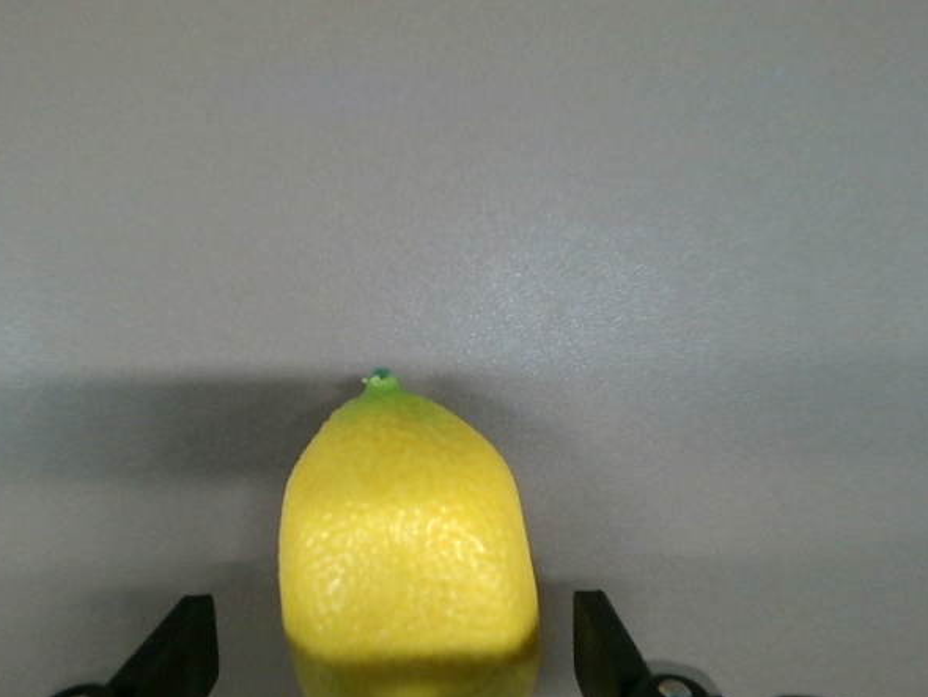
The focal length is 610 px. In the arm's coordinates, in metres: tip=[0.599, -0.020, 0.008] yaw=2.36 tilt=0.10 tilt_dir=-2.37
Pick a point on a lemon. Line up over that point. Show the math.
Lemon: at (409, 576)
Where the gripper would land: (396, 601)
Gap right in the image ≈ 0.006 m
Gap up in the image ≈ 0.022 m
Image right, in the arm's axes = (cos(yaw), sin(yaw)) = (cos(2.36), sin(2.36)) = (-0.710, 0.704)
Image up, in the arm's axes = (-sin(yaw), cos(yaw)) = (-0.704, -0.710)
Move = gap right * image right + gap up * image up = 0.006 * (-0.710, 0.704) + 0.022 * (-0.704, -0.710) = (-0.020, -0.011) m
New position = tip + move = (0.599, -0.020) + (-0.020, -0.011) = (0.579, -0.031) m
Distance to move = sqrt((-0.020)^2 + (-0.011)^2) = 0.023 m
Already lined up (within 0.02 m)? 0.023 >= 0.02, so no
